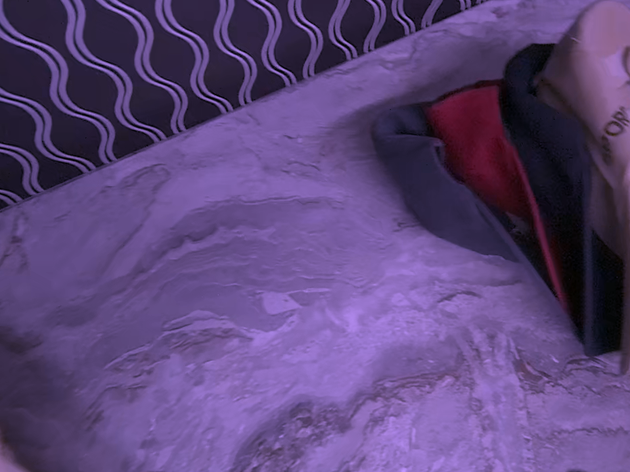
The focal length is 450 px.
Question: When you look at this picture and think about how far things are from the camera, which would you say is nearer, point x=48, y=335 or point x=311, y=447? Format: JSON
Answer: {"result": "point x=311, y=447"}

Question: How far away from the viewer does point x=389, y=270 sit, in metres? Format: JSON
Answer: {"result_m": 0.407}

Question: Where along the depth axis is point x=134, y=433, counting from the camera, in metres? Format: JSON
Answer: {"result_m": 0.381}

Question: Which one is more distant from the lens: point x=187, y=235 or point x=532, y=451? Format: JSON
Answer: {"result": "point x=187, y=235"}

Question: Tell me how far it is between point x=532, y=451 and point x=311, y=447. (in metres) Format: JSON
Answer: {"result_m": 0.169}

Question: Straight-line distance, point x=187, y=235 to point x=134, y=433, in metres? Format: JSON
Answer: {"result_m": 0.168}

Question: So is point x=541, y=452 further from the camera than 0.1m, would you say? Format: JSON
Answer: {"result": true}

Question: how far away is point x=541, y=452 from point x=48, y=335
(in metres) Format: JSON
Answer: {"result_m": 0.424}

